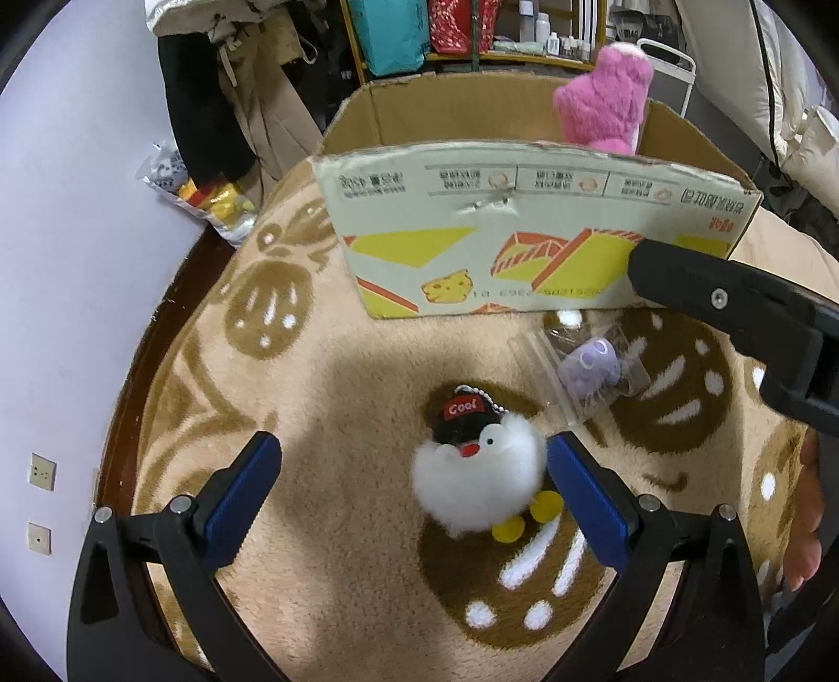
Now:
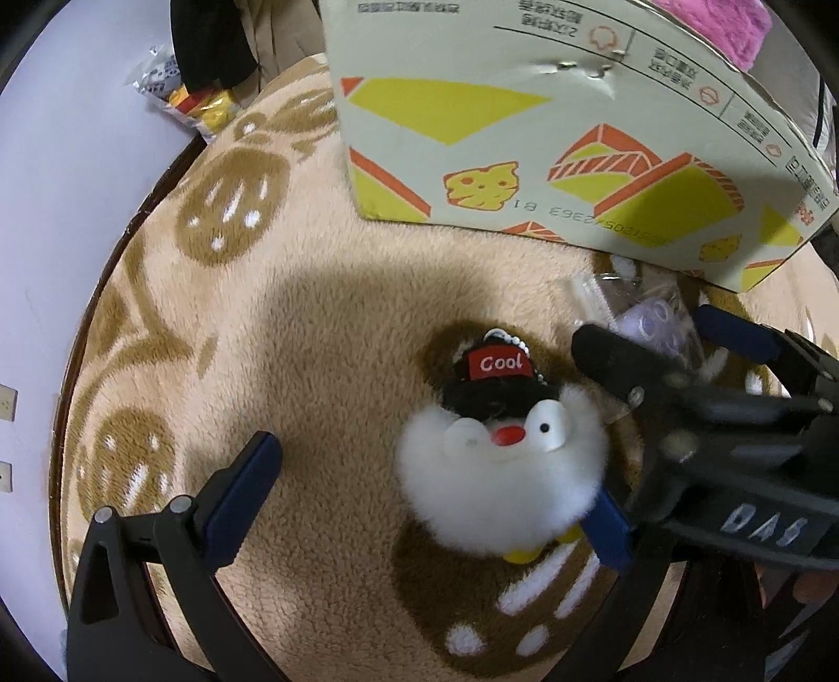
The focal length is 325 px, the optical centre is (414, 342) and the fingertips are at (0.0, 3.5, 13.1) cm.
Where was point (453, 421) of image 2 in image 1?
[437, 447]
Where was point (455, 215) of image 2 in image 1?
[435, 308]
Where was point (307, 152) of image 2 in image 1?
[321, 262]
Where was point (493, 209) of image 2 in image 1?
[460, 300]
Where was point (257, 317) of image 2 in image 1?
[307, 395]
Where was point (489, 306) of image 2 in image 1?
[466, 368]
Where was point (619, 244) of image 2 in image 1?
[561, 302]
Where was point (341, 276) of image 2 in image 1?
[363, 361]
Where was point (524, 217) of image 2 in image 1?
[483, 301]
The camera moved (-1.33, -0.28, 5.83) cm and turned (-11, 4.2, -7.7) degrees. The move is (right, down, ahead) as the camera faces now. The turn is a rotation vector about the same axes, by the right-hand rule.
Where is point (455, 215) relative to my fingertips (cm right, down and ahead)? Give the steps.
Match in image 1: (435, 308)
Lens distortion: small
Without the rotation = (435, 308) rotated by (11, -4.2, 7.7) degrees = (420, 245)
Disparity in x = 420 - 455 = -35 px
Pixels from centre = 420 - 414 = 6 px
Depth = (focal length × move right - pixels from centre × move ahead) / disparity = (325 × (-1.33) - 6 × 5.83) / (-35) = (-432.25 - 34.98) / (-35) = -467.23 / (-35) = 13.3 cm
Right of the camera ≈ 1.8 cm
Down from the camera ≈ -5.5 cm
Offset = (right, down, depth) - fingertips = (1.8, -5.5, 13.3) - (0.0, 3.5, 13.1) = (1.8, -9.0, 0.2) cm
Is that point where the fingertips would close? no
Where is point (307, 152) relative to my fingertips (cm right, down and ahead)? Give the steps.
Match in image 1: (321, 262)
Lens distortion: too large to triangulate
Depth by eye ≈ 17.0 cm
Right of the camera ≈ -6.8 cm
Down from the camera ≈ -11.9 cm
Offset = (right, down, depth) - fingertips = (-6.8, -11.9, 17.0) - (0.0, 3.5, 13.1) = (-6.8, -15.4, 3.9) cm
Is that point where the fingertips would close? no
